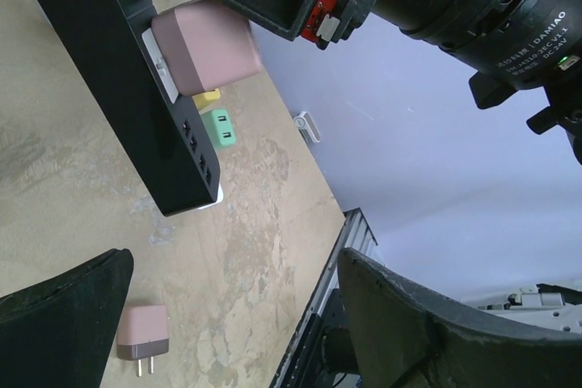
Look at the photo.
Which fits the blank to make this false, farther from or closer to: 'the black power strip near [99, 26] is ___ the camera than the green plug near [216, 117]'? farther from
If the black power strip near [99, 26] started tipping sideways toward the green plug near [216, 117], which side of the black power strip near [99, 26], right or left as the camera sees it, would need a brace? right
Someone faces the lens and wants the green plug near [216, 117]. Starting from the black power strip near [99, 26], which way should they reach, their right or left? left
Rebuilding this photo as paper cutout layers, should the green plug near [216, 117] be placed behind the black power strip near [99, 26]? yes
